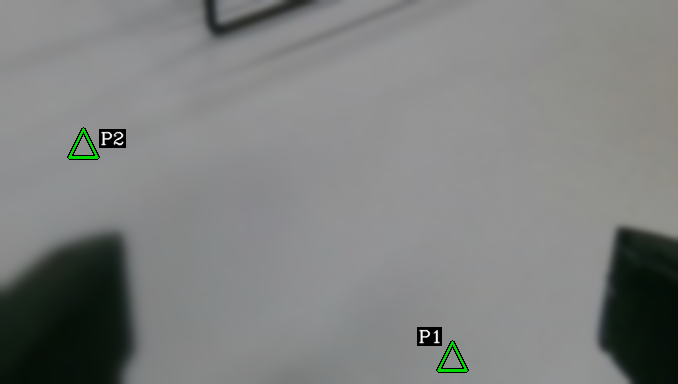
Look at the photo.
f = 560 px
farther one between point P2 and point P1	point P2
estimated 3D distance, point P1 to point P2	14.3 centimeters
